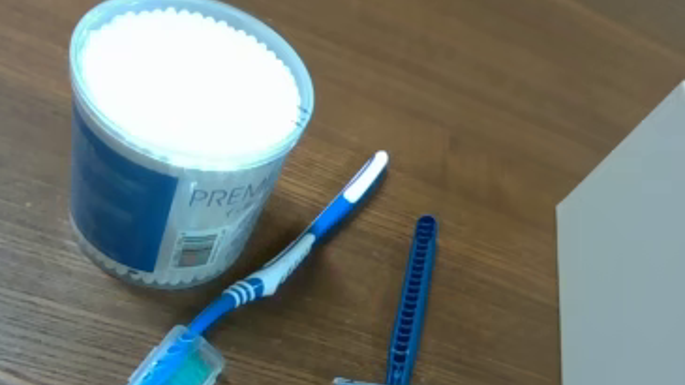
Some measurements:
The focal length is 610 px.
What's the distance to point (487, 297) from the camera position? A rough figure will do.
30 centimetres
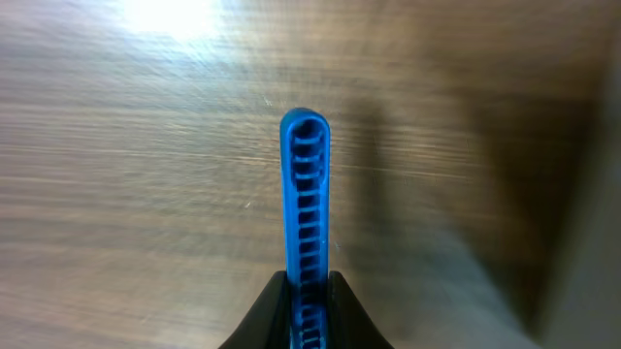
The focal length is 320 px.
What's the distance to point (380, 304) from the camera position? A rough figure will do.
14 centimetres
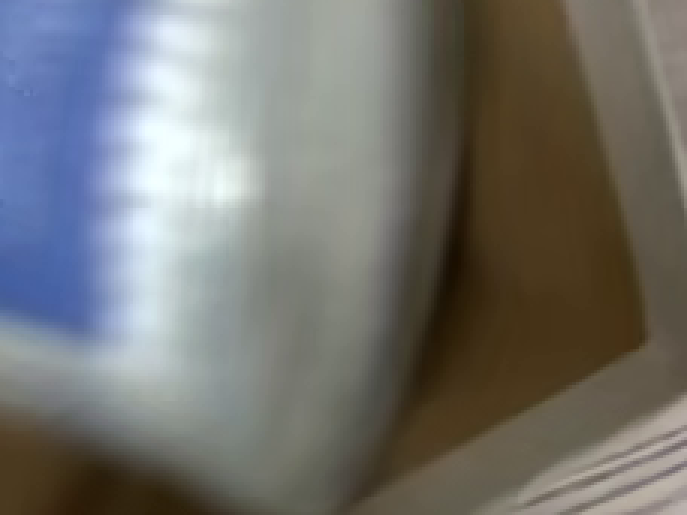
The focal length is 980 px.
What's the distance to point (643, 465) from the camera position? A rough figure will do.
26 centimetres
